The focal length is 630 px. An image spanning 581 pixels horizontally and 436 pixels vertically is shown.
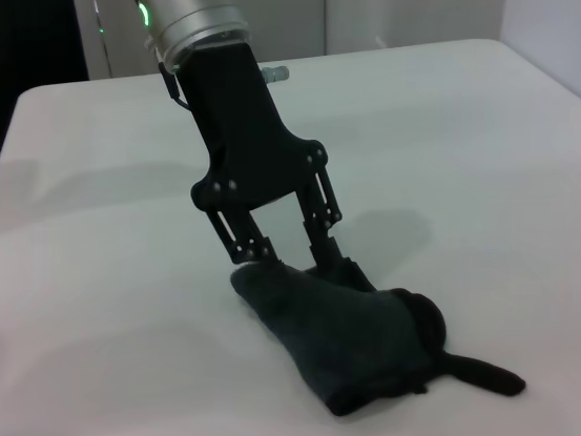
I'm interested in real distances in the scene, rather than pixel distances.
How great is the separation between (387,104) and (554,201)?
0.701 ft

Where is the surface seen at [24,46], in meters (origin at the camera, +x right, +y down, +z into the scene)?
(-0.531, -0.343, 1.278)

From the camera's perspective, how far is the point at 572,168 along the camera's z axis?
569 mm

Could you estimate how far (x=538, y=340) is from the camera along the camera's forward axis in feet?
1.358

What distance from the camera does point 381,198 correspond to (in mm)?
542

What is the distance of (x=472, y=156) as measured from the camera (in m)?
0.590

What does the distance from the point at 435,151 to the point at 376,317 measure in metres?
0.251

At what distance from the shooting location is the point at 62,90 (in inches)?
28.61

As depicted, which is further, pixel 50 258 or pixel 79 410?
pixel 50 258

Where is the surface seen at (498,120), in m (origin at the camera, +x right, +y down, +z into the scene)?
(0.208, -0.098, 0.640)

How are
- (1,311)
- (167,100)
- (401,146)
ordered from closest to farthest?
1. (1,311)
2. (401,146)
3. (167,100)

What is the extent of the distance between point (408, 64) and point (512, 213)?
29.5 centimetres

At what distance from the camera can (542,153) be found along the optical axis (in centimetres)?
59.0

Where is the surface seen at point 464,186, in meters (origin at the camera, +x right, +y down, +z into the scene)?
(0.151, -0.027, 0.552)

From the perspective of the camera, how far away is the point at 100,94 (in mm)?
719

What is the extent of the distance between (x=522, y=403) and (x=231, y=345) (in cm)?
18.0

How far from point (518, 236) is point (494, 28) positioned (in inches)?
16.94

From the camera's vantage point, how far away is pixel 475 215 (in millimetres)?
519

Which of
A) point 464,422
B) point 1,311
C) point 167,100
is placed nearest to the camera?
point 464,422

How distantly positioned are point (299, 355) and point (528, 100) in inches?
16.81

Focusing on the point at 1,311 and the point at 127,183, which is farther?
the point at 127,183

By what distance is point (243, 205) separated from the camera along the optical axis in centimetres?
36.9

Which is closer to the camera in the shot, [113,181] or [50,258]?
[50,258]
